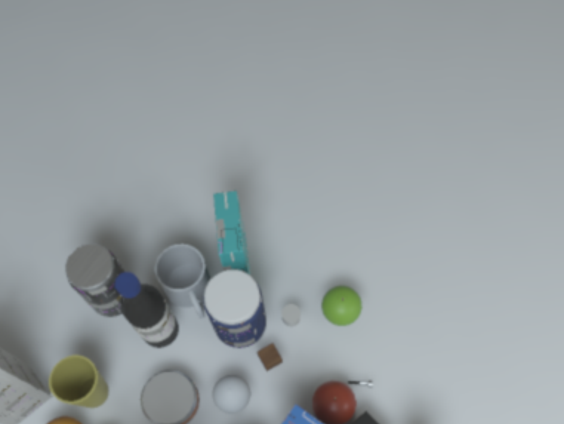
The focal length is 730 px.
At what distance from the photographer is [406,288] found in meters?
1.16

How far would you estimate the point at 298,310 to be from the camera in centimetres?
111.9

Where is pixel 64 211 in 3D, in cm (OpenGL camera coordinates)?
(-36.7, 0.1, -122.9)

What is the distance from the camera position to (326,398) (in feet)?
3.38

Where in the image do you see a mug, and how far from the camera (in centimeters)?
(182, 275), 117.1 centimeters

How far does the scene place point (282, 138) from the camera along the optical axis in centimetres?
127.3

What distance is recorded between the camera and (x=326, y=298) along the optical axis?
3.615 ft

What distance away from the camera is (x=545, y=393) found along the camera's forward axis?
1.08 m

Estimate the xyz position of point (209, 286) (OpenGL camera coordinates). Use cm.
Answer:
(-10.2, -10.5, -101.3)

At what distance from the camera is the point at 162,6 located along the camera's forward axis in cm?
139.8

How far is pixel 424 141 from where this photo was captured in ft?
4.14
